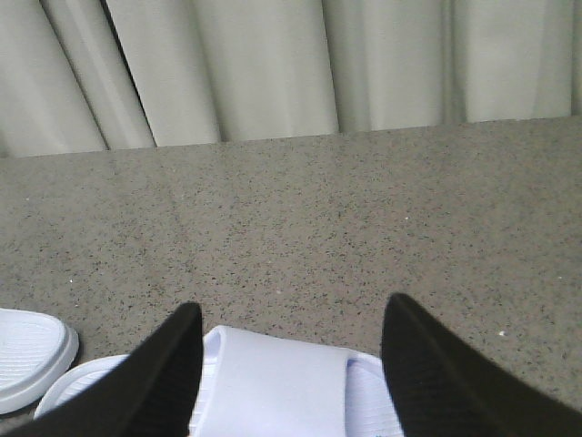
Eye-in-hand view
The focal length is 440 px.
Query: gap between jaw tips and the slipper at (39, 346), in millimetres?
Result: 290 millimetres
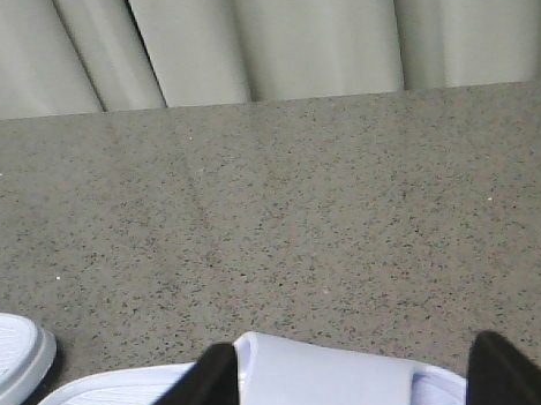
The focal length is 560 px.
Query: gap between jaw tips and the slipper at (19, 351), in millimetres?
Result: 287 millimetres
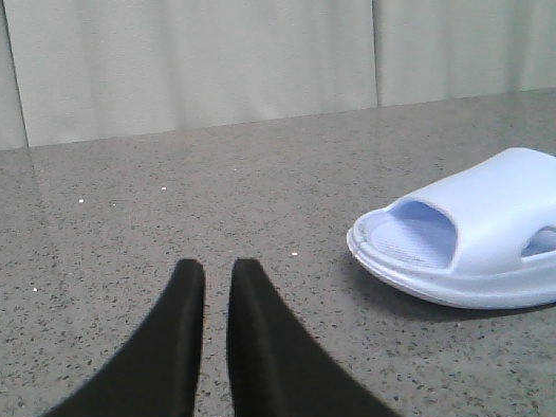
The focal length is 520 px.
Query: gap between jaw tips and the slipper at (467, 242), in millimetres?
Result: 193 millimetres
